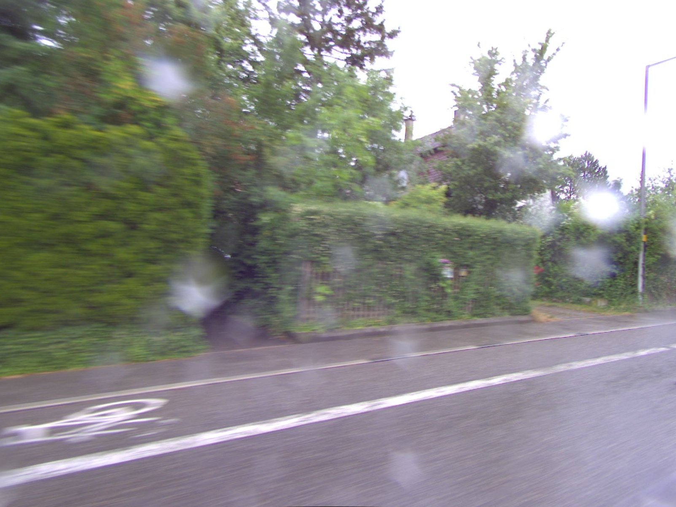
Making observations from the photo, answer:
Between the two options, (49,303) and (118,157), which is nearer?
(49,303)

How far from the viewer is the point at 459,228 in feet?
30.1

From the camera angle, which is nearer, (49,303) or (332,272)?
(49,303)

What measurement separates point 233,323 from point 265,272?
1.69m

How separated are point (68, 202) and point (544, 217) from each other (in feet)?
52.5

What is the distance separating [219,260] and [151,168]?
5.90m

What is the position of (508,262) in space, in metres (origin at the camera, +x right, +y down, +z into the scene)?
(4.14, 0.21, 10.16)

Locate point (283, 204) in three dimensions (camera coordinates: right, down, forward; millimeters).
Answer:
(-1047, -900, 7949)

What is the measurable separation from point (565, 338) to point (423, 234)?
11.0 ft

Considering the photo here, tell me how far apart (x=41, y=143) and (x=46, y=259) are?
151cm

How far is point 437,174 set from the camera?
18968mm

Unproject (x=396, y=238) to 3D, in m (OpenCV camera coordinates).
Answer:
(1.18, -0.29, 8.35)

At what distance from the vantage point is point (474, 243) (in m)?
9.52

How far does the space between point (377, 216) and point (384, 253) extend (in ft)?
2.38

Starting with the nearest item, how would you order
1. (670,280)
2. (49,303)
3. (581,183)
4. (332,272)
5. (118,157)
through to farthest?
(49,303)
(118,157)
(332,272)
(670,280)
(581,183)

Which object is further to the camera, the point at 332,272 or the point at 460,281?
the point at 460,281

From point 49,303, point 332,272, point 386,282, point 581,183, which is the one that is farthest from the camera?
point 581,183

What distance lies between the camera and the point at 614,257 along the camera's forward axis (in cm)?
1439

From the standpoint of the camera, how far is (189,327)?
6345 millimetres

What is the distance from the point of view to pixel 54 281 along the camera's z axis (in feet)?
17.5

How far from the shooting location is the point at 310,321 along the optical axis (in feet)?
24.1

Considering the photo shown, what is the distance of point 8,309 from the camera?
5068mm

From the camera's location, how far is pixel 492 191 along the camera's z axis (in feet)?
54.6
